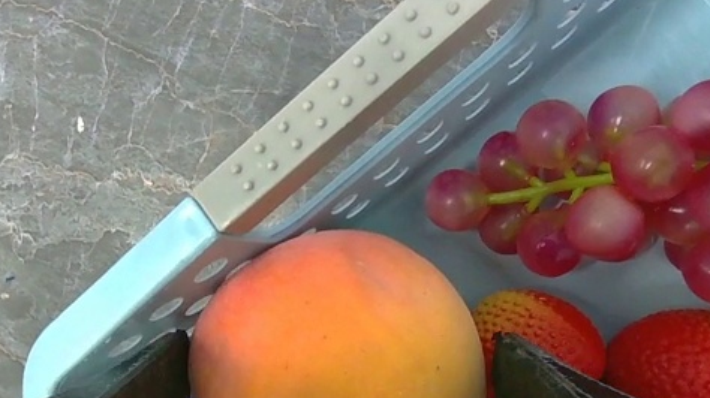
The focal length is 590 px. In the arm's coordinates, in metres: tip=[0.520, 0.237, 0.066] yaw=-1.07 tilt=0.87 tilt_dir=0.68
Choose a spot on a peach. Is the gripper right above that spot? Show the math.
Peach: pixel (336, 368)
Spot straight below the gripper: (340, 340)
Gap right in the image ≈ 0.007 m
Gap up in the image ≈ 0.001 m
Image right, in the arm's axes = (cos(yaw), sin(yaw)) = (cos(-1.07), sin(-1.07)) = (0.480, -0.877)
Image up, in the arm's axes = (-sin(yaw), cos(yaw)) = (0.877, 0.480)
Move = gap right × image right + gap up × image up = 0.007 × (0.480, -0.877) + 0.001 × (0.877, 0.480) = (0.004, -0.006) m
New position = tip + move = (0.520, 0.237) + (0.004, -0.006) = (0.524, 0.231) m
Distance to move = √(0.004² + (-0.006)²) = 0.007 m
Lined up (within 0.02 m)? 0.007 < 0.02, so yes
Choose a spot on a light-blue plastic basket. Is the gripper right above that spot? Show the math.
Light-blue plastic basket: pixel (662, 2)
Spot straight below the gripper: (340, 340)
Gap right in the image ≈ 0.087 m
Gap up in the image ≈ 0.094 m
Image right, in the arm's axes = (cos(yaw), sin(yaw)) = (cos(-1.07), sin(-1.07)) = (0.480, -0.877)
Image up, in the arm's axes = (-sin(yaw), cos(yaw)) = (0.877, 0.480)
Move = gap right × image right + gap up × image up = 0.087 × (0.480, -0.877) + 0.094 × (0.877, 0.480) = (0.124, -0.031) m
New position = tip + move = (0.520, 0.237) + (0.124, -0.031) = (0.644, 0.206) m
Distance to move = √(0.124² + (-0.031)²) = 0.128 m
Lined up (within 0.02 m)? 0.128 ≥ 0.02, so no
